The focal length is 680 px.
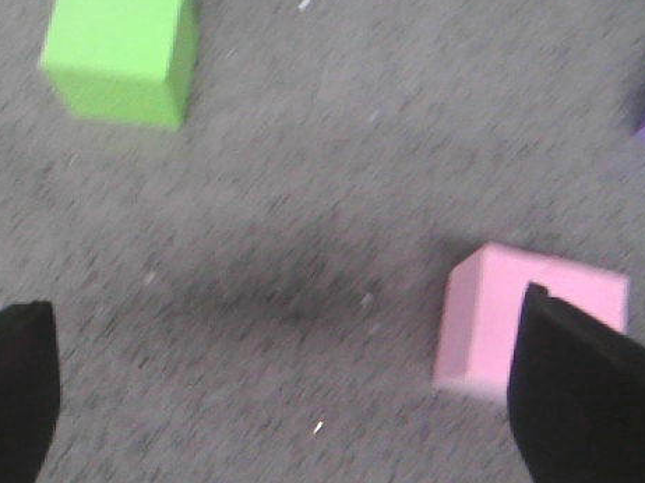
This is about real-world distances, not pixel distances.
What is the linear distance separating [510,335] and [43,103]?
0.893 feet

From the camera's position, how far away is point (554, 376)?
0.319 ft

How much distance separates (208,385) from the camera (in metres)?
0.343

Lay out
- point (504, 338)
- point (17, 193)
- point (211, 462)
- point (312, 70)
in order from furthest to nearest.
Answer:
point (312, 70) → point (17, 193) → point (211, 462) → point (504, 338)

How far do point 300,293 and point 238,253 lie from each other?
39 millimetres

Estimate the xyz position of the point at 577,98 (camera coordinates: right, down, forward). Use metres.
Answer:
(0.146, -0.082, 0.398)

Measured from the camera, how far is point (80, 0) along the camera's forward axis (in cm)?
32.3

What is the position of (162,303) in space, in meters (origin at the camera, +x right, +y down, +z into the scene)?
(-0.082, 0.032, 0.351)

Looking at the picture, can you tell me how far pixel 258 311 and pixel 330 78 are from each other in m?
0.140

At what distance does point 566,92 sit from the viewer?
0.398 meters

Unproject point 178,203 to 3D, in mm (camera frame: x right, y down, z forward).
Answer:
(-78, -21, 365)

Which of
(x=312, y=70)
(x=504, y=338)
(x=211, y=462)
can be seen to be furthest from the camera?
(x=312, y=70)

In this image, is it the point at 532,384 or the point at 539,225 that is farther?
the point at 539,225

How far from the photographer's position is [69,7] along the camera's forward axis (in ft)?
1.055

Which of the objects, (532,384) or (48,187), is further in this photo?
(48,187)

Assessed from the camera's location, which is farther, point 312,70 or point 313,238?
point 312,70

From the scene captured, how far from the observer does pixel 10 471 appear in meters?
0.089

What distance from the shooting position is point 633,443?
0.268 feet

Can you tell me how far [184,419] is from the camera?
338 millimetres

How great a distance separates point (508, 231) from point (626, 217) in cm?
6.4

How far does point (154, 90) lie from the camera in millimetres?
328

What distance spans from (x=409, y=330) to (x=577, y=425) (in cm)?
26.6

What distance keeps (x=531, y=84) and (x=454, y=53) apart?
0.047m
